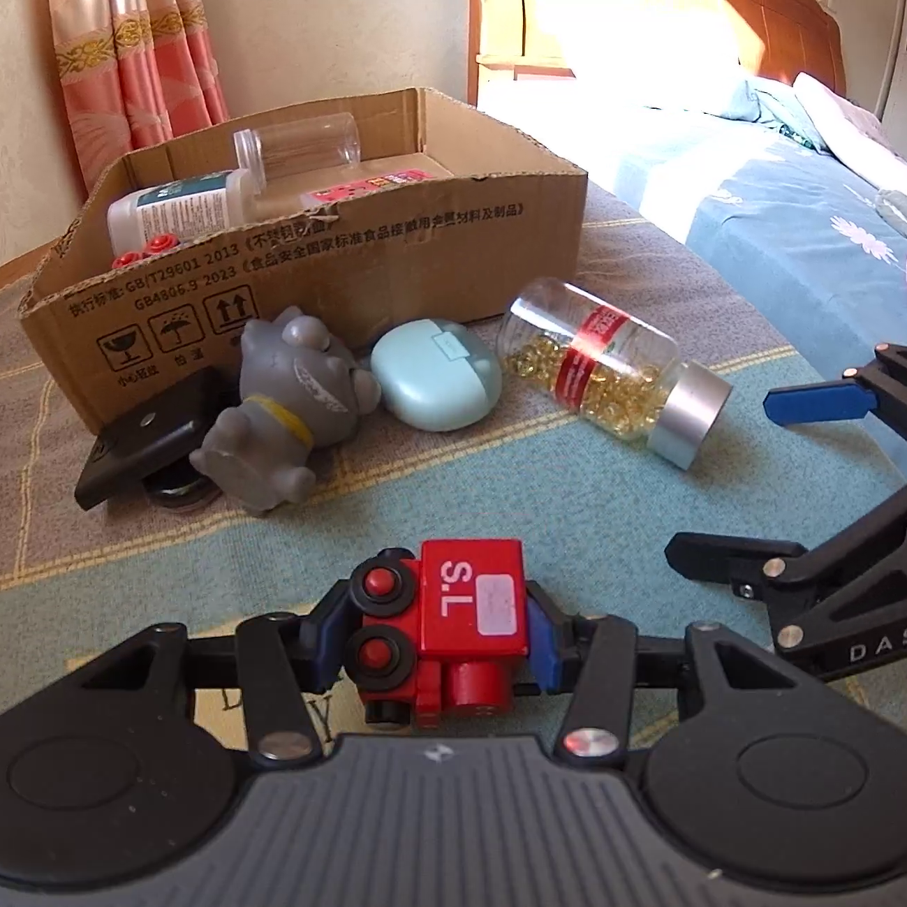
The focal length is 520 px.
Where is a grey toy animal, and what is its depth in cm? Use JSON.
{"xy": [290, 398], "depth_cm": 16.8}
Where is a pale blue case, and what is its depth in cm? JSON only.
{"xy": [436, 380], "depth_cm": 19.9}
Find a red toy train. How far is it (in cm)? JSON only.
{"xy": [459, 628], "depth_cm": 12.5}
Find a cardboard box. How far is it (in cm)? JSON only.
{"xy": [319, 278], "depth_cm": 19.6}
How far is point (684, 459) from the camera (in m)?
0.180
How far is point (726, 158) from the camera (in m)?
0.789
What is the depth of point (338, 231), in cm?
18.2
